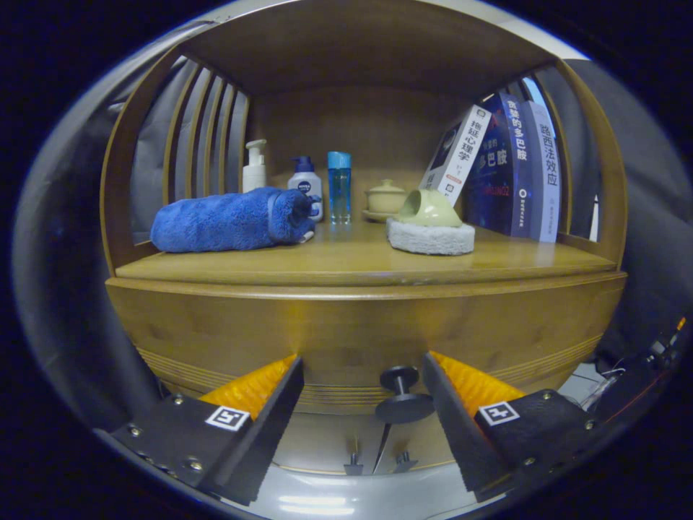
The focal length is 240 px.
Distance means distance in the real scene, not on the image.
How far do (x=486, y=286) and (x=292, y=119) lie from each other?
1.666 feet

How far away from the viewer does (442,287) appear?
135 millimetres

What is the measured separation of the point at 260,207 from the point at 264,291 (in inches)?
3.85

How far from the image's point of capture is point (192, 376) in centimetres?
15.4

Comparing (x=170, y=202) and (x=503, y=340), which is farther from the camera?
(x=170, y=202)

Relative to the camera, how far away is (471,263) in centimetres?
15.0

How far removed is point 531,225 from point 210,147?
0.502m

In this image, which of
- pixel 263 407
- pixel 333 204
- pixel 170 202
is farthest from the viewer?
pixel 333 204

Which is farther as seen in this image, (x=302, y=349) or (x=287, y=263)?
(x=287, y=263)

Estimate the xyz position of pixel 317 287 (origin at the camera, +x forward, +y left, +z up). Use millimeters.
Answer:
(140, 17, -19)

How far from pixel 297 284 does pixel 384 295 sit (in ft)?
0.173

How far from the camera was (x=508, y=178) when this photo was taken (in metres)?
0.255

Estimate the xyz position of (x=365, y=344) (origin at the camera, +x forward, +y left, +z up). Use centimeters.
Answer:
(13.6, -1.1, -5.9)

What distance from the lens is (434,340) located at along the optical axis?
135mm

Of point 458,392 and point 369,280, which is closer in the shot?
point 458,392

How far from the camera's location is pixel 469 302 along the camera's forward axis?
0.127m

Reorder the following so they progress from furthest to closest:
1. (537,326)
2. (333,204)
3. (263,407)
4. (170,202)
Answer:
(333,204), (170,202), (537,326), (263,407)

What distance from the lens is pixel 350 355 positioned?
13.9cm

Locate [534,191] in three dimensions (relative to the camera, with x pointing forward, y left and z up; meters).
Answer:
(0.234, -0.254, 0.112)

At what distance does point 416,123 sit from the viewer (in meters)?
0.410

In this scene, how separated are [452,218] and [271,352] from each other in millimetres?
180

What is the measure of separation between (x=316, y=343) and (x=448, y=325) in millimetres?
83

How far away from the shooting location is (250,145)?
0.352 m
